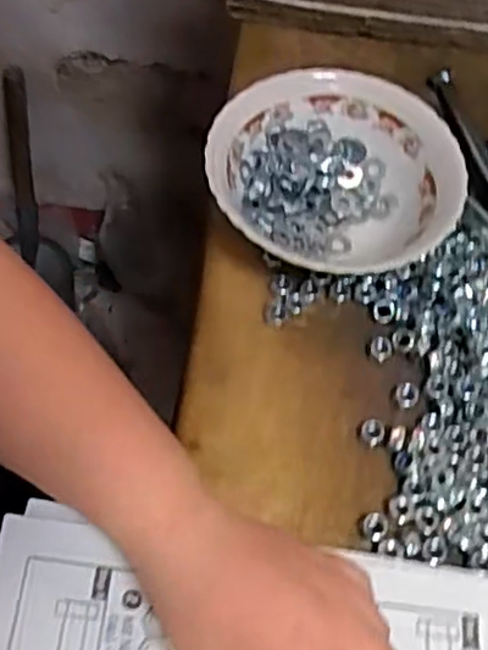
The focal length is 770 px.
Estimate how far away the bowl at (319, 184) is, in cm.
46.4
